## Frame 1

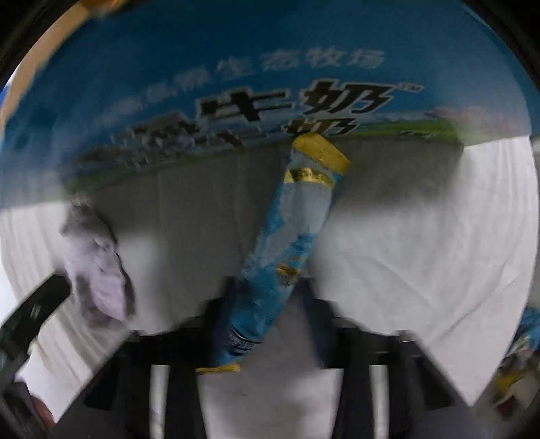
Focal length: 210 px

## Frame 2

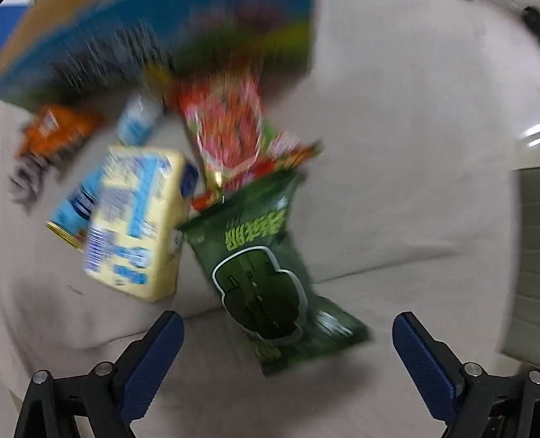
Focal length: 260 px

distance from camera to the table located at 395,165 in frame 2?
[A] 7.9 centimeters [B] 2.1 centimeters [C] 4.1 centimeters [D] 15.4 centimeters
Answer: [D] 15.4 centimeters
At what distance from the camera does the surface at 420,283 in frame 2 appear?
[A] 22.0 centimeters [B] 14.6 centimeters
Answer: [B] 14.6 centimeters
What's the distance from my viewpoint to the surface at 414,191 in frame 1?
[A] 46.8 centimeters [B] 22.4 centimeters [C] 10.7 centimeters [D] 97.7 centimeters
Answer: [C] 10.7 centimeters
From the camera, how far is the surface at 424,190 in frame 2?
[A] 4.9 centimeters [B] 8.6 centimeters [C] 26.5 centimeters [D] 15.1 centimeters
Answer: [D] 15.1 centimeters
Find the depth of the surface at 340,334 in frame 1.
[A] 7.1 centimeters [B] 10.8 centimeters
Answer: [A] 7.1 centimeters
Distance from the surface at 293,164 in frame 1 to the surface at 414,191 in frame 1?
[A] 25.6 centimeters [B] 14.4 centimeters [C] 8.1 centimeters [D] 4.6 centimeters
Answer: [C] 8.1 centimeters
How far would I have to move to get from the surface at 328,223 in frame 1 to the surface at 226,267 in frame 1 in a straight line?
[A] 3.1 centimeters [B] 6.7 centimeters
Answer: [B] 6.7 centimeters
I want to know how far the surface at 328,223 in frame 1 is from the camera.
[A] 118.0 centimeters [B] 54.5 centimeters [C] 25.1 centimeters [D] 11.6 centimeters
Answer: [D] 11.6 centimeters
